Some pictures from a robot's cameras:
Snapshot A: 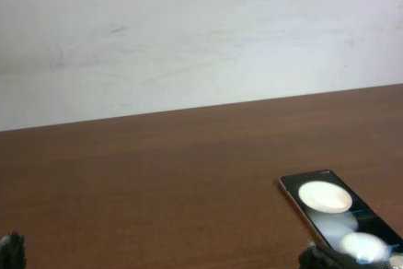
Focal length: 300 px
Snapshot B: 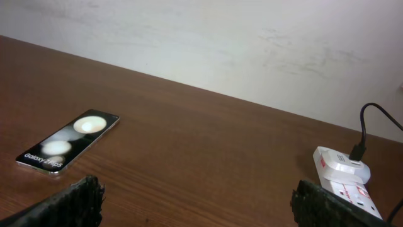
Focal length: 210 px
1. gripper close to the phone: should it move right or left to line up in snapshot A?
right
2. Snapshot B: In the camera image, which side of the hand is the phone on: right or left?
left
